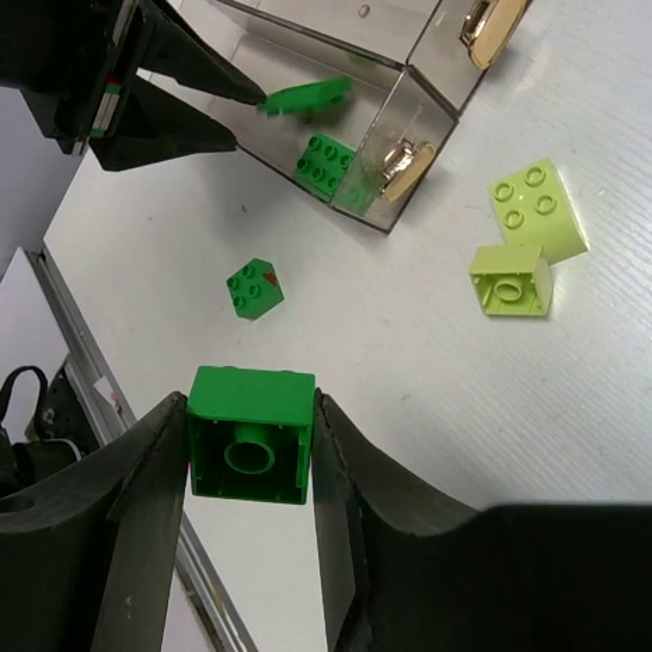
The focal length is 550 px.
Judging from the image, the small green brick at pixel [532, 204] is about 49 millimetres long.
The small green lego at pixel [248, 414] is at a depth of 134 millimetres.
The small green brick at pixel [532, 204] sits 272 millimetres from the camera.
